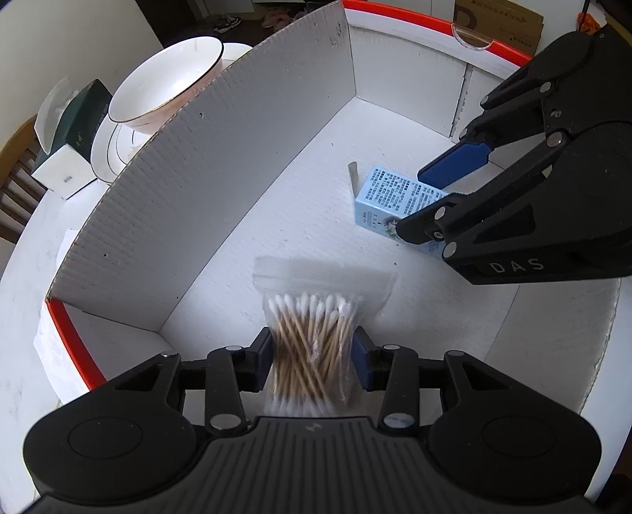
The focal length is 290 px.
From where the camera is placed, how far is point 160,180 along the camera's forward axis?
144 millimetres

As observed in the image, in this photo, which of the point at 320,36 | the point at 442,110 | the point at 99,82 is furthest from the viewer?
the point at 99,82

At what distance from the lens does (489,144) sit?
12.6 centimetres

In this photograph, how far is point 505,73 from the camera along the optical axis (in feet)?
0.43

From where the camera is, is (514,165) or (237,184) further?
(237,184)

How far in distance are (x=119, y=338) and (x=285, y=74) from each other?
0.20m

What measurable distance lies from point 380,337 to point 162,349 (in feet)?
0.49

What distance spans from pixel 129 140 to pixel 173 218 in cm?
16.5

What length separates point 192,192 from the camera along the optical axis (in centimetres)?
16.9

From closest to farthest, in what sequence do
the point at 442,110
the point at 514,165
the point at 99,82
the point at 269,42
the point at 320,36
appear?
the point at 514,165, the point at 269,42, the point at 320,36, the point at 442,110, the point at 99,82

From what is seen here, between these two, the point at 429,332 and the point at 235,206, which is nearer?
the point at 429,332

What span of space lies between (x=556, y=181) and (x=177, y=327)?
0.23 metres

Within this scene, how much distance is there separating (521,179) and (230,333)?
0.620 ft

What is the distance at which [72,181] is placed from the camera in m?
0.28

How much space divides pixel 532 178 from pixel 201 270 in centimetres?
21.3

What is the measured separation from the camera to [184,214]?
6.79 inches

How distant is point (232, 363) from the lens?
0.311 ft

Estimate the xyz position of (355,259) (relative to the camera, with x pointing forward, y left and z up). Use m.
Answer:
(0.200, -0.028, 0.003)

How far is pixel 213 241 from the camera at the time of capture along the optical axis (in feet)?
0.69

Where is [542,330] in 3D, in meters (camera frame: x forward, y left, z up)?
(0.161, -0.163, -0.048)

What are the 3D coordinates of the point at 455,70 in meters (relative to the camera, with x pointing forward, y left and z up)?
(0.157, -0.099, 0.135)

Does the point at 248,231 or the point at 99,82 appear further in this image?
the point at 99,82

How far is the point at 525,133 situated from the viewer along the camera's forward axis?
0.11 metres
